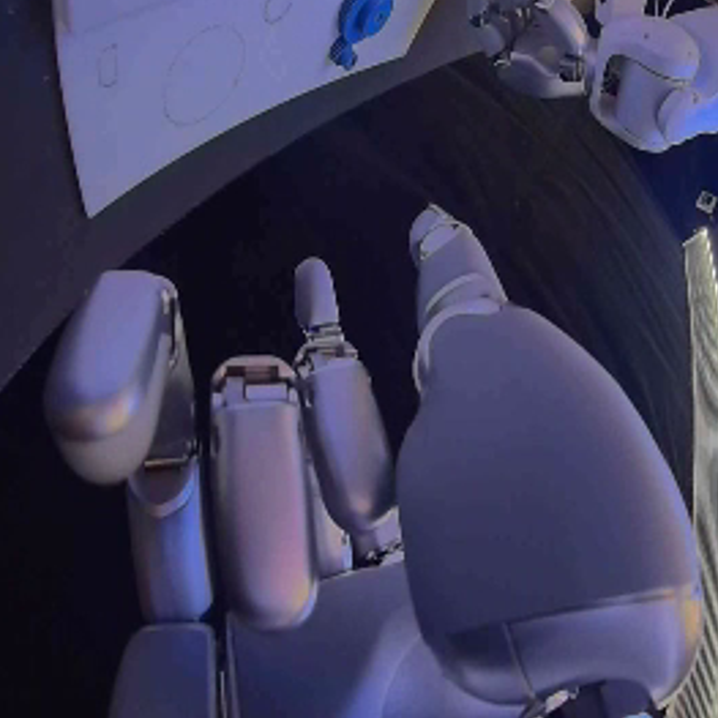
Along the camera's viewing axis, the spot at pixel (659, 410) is 122cm out.
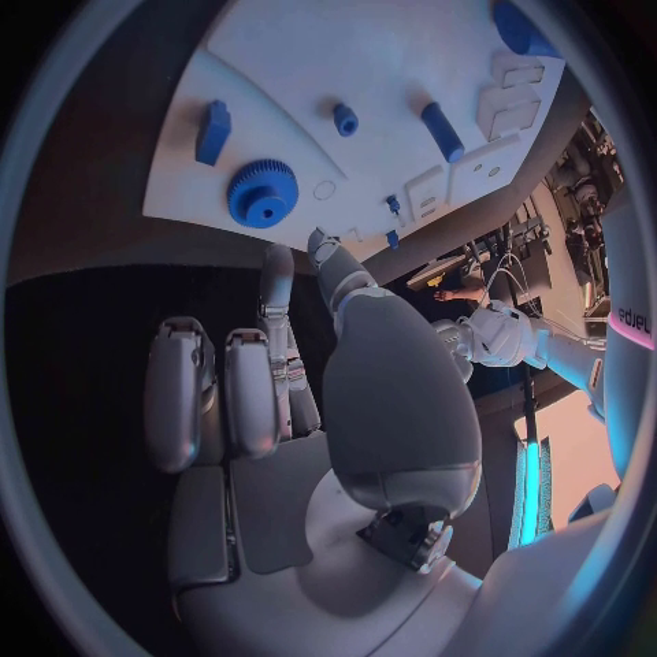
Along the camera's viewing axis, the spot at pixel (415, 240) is 38cm out.
